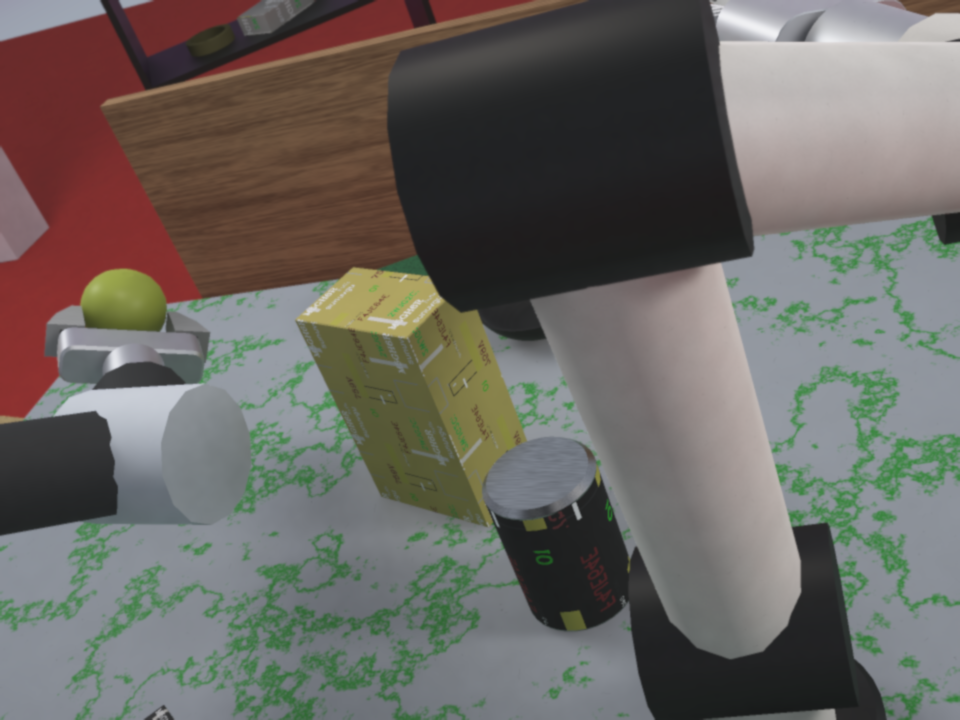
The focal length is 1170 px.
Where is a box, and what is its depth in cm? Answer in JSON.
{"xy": [414, 389], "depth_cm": 80.8}
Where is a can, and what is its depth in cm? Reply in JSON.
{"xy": [559, 532], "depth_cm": 70.8}
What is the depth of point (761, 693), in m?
0.549
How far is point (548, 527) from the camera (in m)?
0.705
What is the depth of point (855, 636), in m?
0.691
